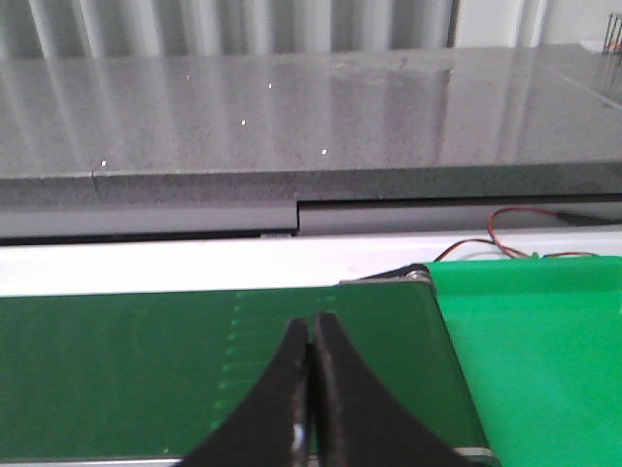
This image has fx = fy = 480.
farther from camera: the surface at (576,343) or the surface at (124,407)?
surface at (576,343)
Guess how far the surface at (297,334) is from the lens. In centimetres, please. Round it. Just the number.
10
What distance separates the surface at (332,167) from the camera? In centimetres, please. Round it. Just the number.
54
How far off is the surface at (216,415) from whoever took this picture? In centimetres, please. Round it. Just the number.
29
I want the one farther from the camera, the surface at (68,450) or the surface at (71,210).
surface at (71,210)
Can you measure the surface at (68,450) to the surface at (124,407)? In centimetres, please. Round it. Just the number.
4
